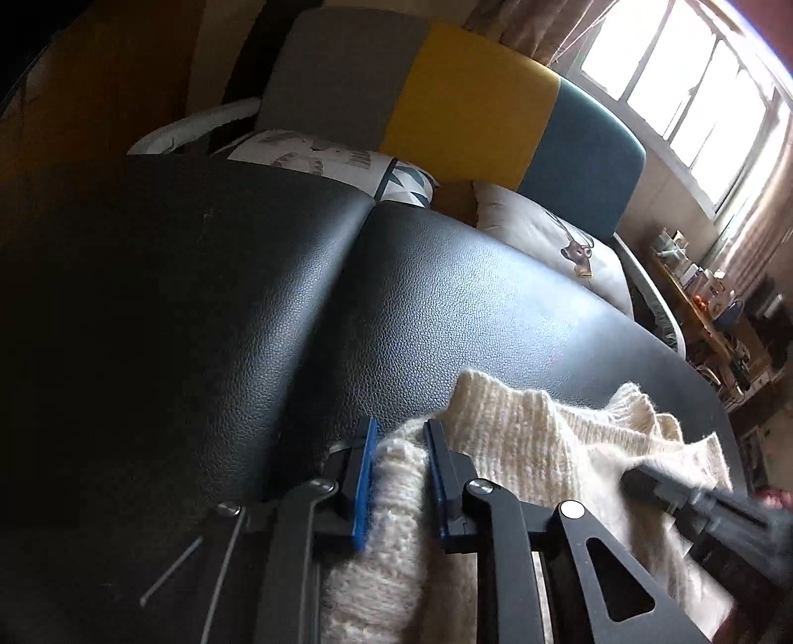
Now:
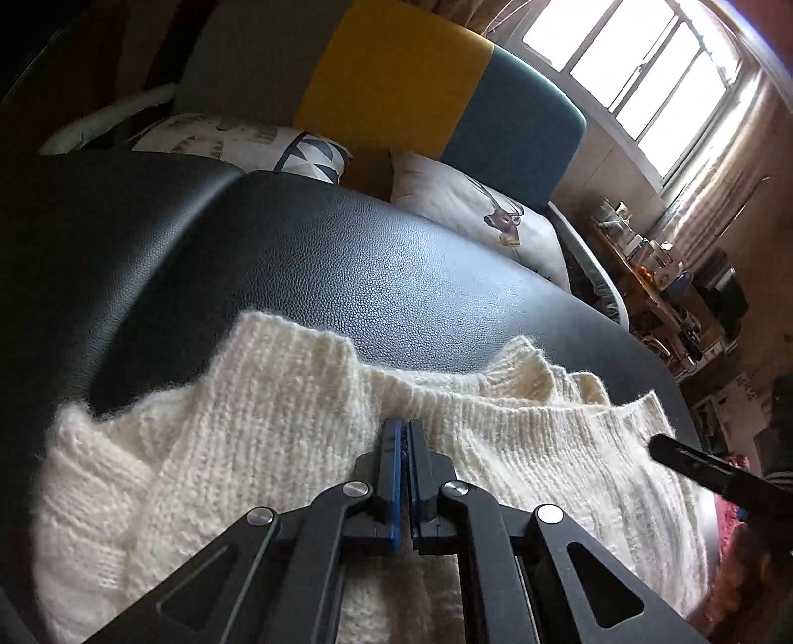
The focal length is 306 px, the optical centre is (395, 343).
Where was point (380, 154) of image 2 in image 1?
[463, 184]
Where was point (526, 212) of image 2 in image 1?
[596, 244]
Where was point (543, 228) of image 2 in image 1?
[611, 259]
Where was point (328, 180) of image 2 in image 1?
[423, 205]
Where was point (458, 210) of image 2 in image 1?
[538, 242]
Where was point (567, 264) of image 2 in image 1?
[630, 295]
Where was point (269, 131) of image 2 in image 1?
[362, 155]
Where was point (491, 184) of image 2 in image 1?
[564, 216]
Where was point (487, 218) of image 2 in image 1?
[563, 251]
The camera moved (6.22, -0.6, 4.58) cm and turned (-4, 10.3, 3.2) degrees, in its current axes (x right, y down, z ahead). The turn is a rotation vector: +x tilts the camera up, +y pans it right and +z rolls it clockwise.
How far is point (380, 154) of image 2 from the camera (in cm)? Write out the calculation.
Match in image 1: (463, 184)
Lens distortion: too large to triangulate
Estimated depth ~ 64.9 cm
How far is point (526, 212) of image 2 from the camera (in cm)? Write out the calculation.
Match in image 1: (596, 244)
Lens distortion: too large to triangulate
Estimated depth ~ 67.3 cm
